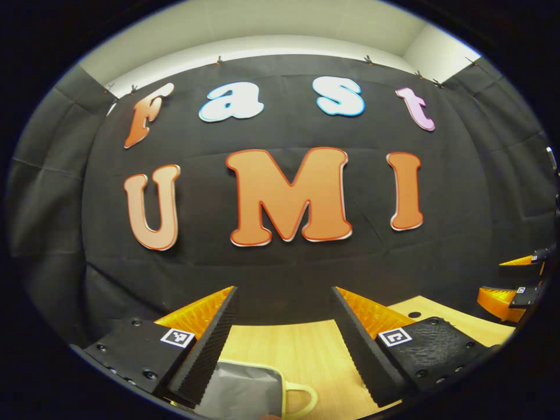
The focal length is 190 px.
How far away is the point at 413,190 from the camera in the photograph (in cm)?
56.0

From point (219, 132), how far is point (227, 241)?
435 millimetres

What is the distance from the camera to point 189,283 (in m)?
0.601

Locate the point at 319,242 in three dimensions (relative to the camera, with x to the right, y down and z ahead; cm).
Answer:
(12.7, 11.6, 57.3)

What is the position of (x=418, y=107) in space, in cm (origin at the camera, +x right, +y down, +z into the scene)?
(61.9, -53.3, 53.7)

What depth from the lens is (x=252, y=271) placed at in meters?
0.589

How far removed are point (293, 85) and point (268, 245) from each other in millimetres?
688

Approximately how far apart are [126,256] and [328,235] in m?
0.872

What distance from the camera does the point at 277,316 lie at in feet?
1.955

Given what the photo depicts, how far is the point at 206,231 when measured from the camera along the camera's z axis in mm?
588

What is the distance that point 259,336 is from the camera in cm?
52.7

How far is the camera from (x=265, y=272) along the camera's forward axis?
588 mm

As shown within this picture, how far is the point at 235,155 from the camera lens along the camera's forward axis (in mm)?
580

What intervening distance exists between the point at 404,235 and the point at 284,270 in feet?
1.502

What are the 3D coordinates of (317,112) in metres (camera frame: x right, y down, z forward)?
(0.130, -0.393, 0.572)

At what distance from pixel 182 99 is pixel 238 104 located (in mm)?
297

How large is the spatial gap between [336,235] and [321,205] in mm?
116

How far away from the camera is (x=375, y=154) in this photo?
56.2 cm
